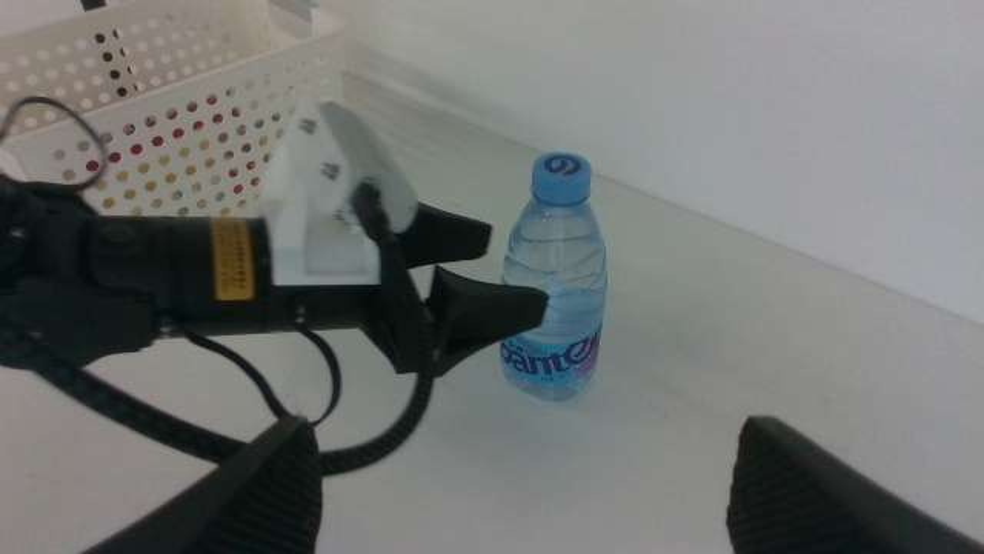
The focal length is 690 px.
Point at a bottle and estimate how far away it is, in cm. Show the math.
Pixel: (555, 256)
Edge pixels: (503, 273), (606, 278)
Apparent span = √((606 − 503)² + (278 − 273)²) = 103 px
Physical span ≈ 5.7 cm
Distance from the camera = focal length × physical span ÷ apparent span = 690 × 5.7 ÷ 103 = 38.2 cm
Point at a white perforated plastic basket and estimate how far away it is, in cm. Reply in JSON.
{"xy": [223, 77], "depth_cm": 48.6}
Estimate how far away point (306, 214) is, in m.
0.291
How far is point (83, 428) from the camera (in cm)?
44.3
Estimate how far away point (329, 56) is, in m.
0.550
